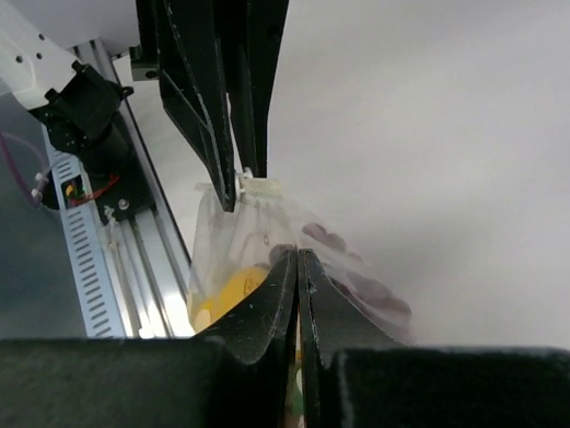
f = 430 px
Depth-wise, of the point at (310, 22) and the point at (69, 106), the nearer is the point at (69, 106).
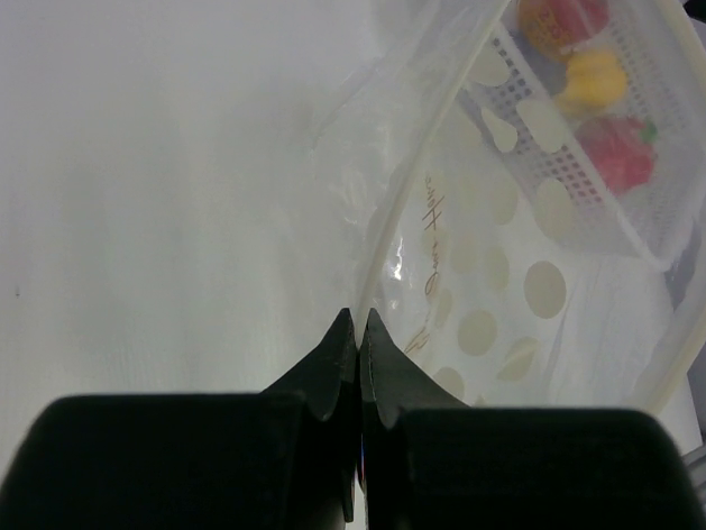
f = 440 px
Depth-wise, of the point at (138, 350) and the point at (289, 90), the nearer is the point at (138, 350).
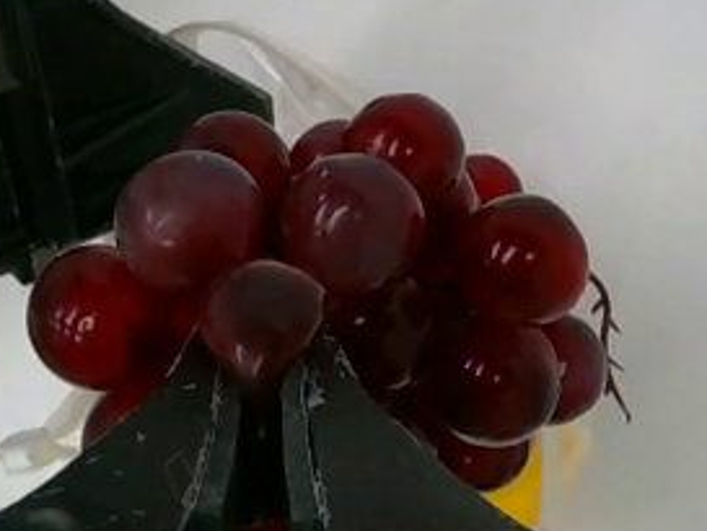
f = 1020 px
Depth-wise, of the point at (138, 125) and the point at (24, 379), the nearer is the point at (138, 125).
